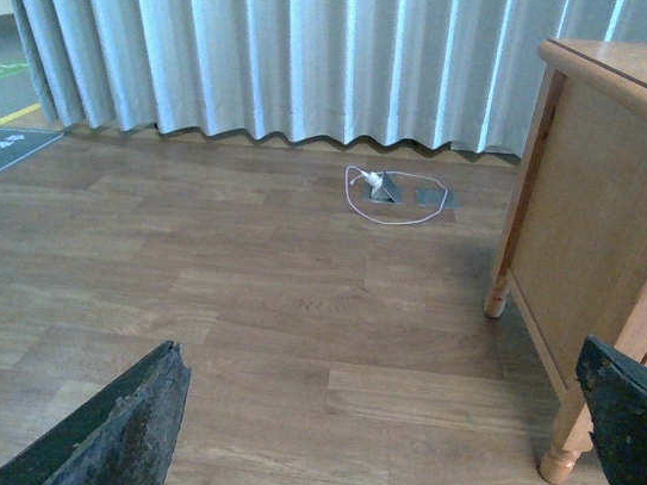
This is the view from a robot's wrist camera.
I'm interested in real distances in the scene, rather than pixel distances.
If I drew a straight line from the spot at (288, 372) to the spot at (620, 186), how long would it be?
0.583 m
If I drew a straight line from the spot at (535, 323) to the spot at (424, 17), how long would it be?
1.195 m
If I drew a straight line from the spot at (68, 291) to the spot at (462, 192), how long would it be?
1.149 m
What's the depth to the spot at (462, 192)?
1.527 m
Checking: how far is the spot at (620, 186) from my camera right now?
0.522 m
